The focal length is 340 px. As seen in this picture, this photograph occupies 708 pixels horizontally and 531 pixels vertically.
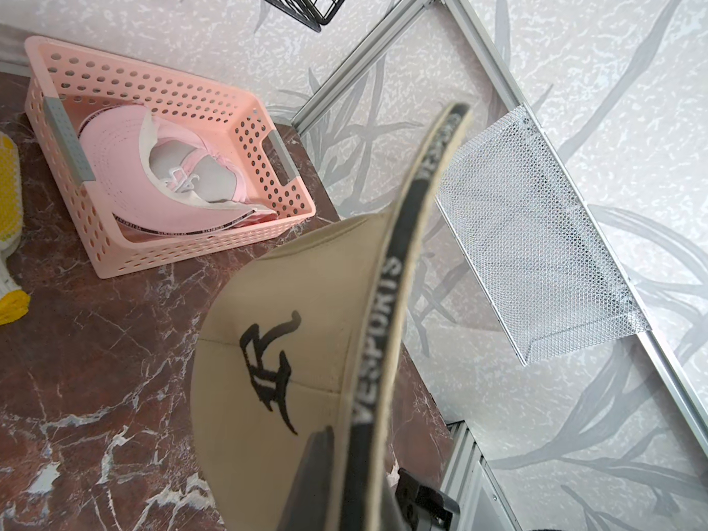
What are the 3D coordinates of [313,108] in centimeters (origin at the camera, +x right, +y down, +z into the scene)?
(-9.3, -33.5, 76.9)

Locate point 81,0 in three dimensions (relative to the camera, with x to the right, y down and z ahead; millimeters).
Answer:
(-299, -272, 357)

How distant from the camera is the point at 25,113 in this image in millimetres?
340

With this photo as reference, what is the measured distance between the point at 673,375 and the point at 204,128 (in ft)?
2.68

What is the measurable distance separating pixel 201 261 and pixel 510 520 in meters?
0.79

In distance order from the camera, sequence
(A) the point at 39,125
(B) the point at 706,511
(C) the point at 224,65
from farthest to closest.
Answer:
(B) the point at 706,511 → (C) the point at 224,65 → (A) the point at 39,125

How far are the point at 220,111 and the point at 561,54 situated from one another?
55.6cm

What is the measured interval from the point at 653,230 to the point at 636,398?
10.60 inches

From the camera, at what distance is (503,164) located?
61.4 centimetres

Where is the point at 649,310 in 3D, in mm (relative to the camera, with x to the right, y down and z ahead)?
(479, 67, 581)

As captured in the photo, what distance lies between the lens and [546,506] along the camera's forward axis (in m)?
0.72

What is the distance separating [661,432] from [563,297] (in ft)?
0.86

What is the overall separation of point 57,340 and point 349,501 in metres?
0.34

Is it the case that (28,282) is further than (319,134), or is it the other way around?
(319,134)

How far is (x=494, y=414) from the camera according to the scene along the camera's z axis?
738mm

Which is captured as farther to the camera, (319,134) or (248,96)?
(319,134)

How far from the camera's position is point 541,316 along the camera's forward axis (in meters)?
0.62

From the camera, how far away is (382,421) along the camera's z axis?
64 millimetres

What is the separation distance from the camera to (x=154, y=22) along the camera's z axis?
1.391 feet

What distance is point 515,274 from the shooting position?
25.41 inches

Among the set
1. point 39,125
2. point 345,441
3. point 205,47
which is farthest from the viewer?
point 205,47

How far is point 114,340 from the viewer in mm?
323
